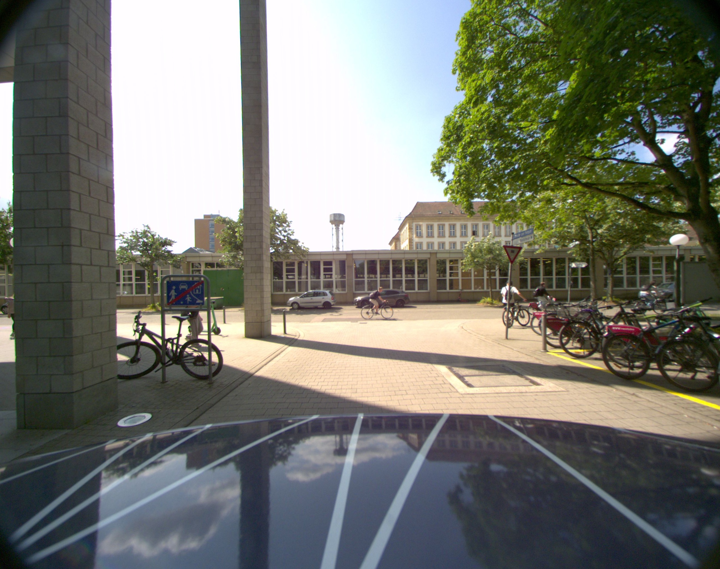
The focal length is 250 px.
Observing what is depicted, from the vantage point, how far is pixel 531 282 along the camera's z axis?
2510 cm

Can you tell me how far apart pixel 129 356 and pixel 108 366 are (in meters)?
0.92

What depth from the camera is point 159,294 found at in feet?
13.1

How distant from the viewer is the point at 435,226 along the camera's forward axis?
2456 inches

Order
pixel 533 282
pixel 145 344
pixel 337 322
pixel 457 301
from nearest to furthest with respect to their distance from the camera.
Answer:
pixel 145 344 < pixel 337 322 < pixel 457 301 < pixel 533 282

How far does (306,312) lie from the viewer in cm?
1867

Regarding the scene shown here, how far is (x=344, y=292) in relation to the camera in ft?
77.9

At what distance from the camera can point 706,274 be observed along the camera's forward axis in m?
5.53

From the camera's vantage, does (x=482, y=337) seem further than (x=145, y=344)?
Yes

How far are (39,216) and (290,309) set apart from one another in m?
17.6

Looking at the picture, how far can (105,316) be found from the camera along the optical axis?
124 inches

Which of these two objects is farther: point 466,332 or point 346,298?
point 346,298

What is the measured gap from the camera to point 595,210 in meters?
11.0

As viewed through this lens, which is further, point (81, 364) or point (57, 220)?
point (81, 364)

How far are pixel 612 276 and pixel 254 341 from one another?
31043 millimetres

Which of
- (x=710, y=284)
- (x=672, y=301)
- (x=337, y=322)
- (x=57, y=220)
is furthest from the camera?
(x=337, y=322)

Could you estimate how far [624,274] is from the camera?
77.3 feet

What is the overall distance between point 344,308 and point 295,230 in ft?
26.4

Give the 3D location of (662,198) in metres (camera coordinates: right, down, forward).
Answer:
(7.45, -2.20, 6.25)

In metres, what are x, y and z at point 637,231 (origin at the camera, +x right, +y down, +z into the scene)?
(12.44, -2.53, 11.38)

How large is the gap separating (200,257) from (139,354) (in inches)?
884

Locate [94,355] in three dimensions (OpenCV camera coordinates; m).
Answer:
(-3.17, 0.81, 3.01)

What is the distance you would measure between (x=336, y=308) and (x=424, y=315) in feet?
24.2
